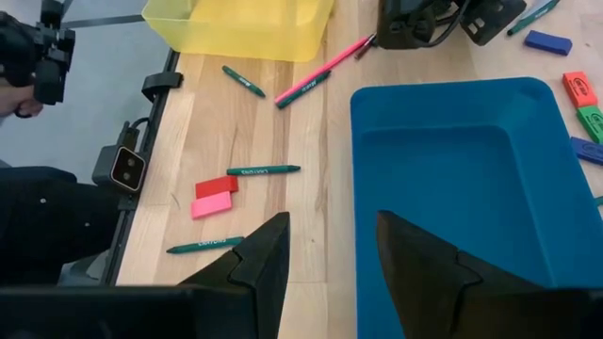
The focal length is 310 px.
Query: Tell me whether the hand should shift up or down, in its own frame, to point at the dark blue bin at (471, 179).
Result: down
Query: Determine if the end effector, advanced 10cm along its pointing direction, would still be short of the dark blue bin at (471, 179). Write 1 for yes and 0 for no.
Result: 1
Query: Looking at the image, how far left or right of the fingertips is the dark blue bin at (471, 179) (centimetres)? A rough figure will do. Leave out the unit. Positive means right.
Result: +17
